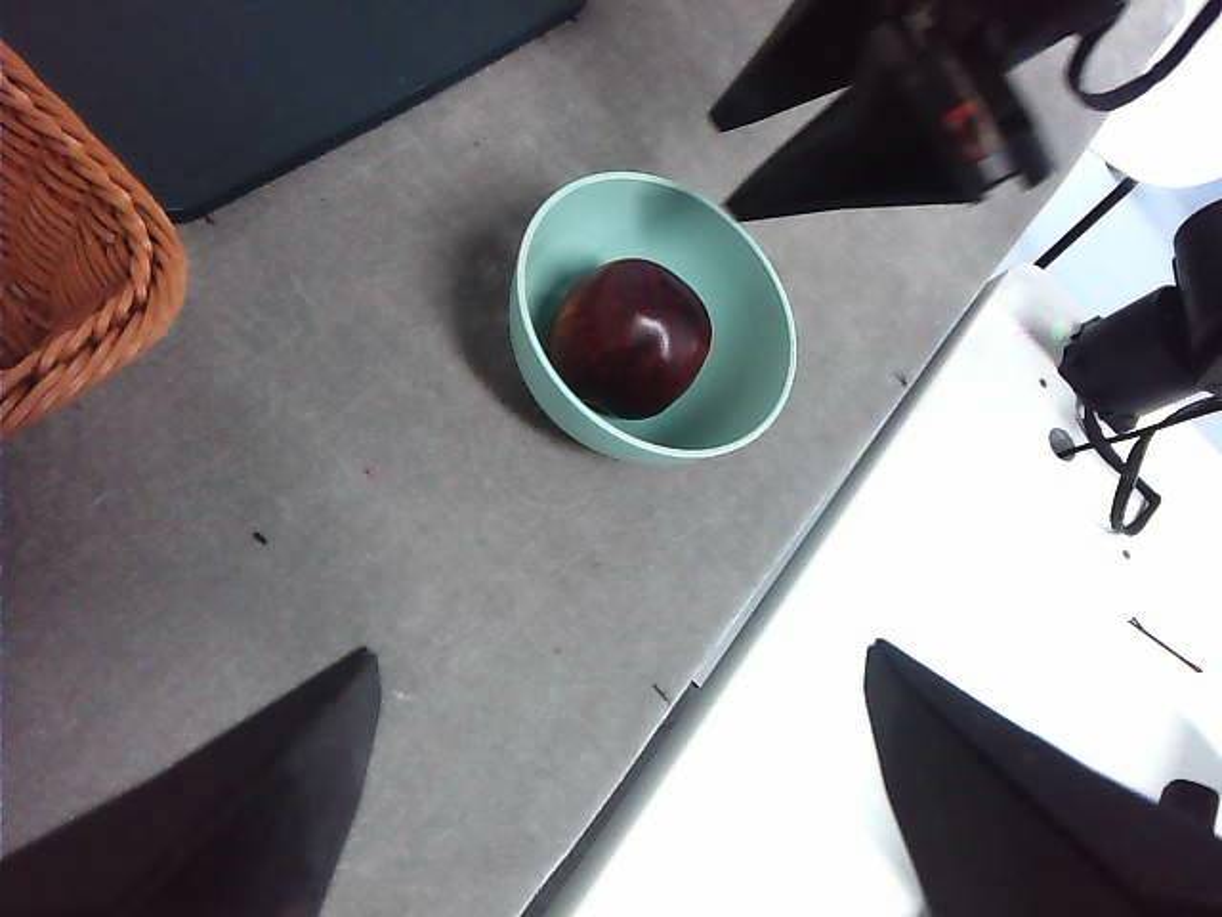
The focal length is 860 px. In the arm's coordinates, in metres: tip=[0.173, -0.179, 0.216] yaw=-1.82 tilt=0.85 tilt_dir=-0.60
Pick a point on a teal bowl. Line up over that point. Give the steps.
Teal bowl: pixel (604, 218)
Going straight down, the gripper lands at: (412, 777)
Error right in the image ≈ 0.051 m
Error up in the image ≈ 0.217 m
Image right, in the arm's axes = (cos(yaw), sin(yaw)) = (cos(-1.82), sin(-1.82)) = (-0.247, -0.969)
Image up, in the arm's axes = (-sin(yaw), cos(yaw)) = (0.969, -0.247)
Move = error right × image right + error up × image up = 0.051 × (-0.247, -0.969) + 0.217 × (0.969, -0.247) = (0.198, -0.103) m
Goal = tip + move = (0.173, -0.179) + (0.198, -0.103) = (0.371, -0.282) m
Length of the move = √(0.198² + (-0.103)²) = 0.223 m
Lined up to begin with (within 0.02 m)? 0.223 ≥ 0.02, so no
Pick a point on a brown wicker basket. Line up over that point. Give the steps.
Brown wicker basket: pixel (90, 249)
Going straight down, the gripper lands at: (412, 777)
Error right in the image ≈ -0.116 m
Error up in the image ≈ 0.138 m
Image right, in the arm's axes = (cos(yaw), sin(yaw)) = (cos(-1.82), sin(-1.82)) = (-0.247, -0.969)
Image up, in the arm's axes = (-sin(yaw), cos(yaw)) = (0.969, -0.247)
Move = error right × image right + error up × image up = -0.116 × (-0.247, -0.969) + 0.138 × (0.969, -0.247) = (0.162, 0.078) m
Goal = tip + move = (0.173, -0.179) + (0.162, 0.078) = (0.335, -0.101) m
Length of the move = √(0.162² + 0.078²) = 0.180 m
Lined up to begin with (within 0.02 m)? 0.180 ≥ 0.02, so no
